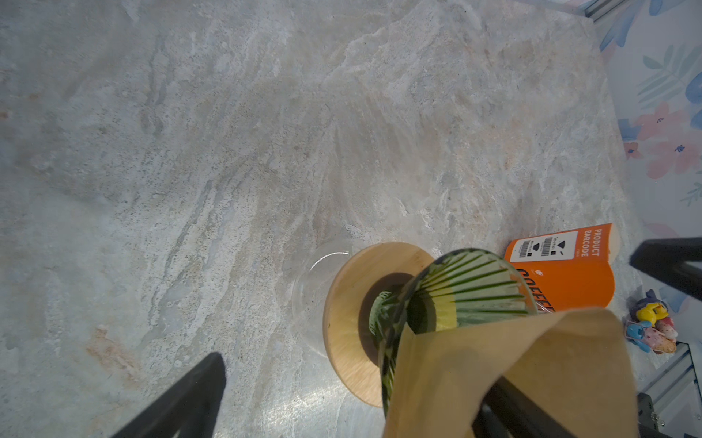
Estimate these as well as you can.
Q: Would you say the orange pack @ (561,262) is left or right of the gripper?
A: Right
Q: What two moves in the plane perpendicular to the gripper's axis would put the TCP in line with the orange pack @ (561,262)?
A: Right by 268 mm, down by 86 mm
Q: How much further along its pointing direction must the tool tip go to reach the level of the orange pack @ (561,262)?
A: 184 mm
